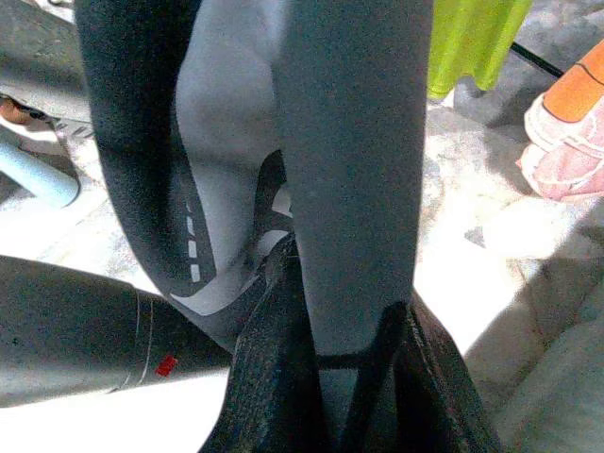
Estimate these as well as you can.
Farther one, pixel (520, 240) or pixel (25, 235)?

pixel (25, 235)

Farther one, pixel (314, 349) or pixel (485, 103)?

pixel (485, 103)

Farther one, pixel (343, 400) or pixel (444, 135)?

pixel (444, 135)

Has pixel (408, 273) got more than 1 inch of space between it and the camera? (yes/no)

Yes.

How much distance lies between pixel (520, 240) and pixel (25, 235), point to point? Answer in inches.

46.1

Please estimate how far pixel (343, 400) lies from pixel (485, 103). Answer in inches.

41.3

